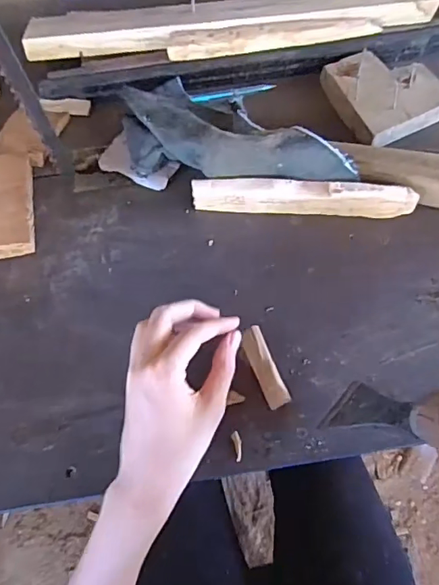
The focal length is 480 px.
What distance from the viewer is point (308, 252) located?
45.7 cm

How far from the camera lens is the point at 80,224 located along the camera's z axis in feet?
1.565

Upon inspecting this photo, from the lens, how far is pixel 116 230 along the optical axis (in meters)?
0.473

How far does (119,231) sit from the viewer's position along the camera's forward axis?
47.3cm

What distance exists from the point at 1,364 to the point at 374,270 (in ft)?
1.120

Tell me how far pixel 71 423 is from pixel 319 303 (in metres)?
0.233

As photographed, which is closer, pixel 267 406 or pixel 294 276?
pixel 267 406

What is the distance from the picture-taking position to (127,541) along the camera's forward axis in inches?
12.58

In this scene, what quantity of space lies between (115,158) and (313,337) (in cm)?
28.2

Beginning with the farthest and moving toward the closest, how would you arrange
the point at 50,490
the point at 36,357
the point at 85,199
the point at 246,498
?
the point at 246,498 > the point at 85,199 > the point at 36,357 > the point at 50,490

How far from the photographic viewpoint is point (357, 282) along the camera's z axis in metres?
0.440

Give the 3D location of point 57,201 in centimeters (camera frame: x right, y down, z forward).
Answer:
(-16.4, -9.2, 49.2)

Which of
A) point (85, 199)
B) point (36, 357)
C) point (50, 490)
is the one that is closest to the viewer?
point (50, 490)

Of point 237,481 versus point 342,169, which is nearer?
point 342,169

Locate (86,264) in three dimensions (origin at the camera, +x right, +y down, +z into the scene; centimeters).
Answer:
(-12.4, -2.6, 45.5)

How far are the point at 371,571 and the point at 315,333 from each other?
316 mm

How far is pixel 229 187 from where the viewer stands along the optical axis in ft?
1.483

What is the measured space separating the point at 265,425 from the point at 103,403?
133 millimetres

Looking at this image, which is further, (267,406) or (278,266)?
(278,266)

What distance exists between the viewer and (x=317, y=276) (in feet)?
1.460

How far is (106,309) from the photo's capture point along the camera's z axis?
432 mm

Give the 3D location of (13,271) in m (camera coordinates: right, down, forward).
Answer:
(-0.193, -0.020, 0.458)

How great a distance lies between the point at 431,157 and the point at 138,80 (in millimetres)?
317
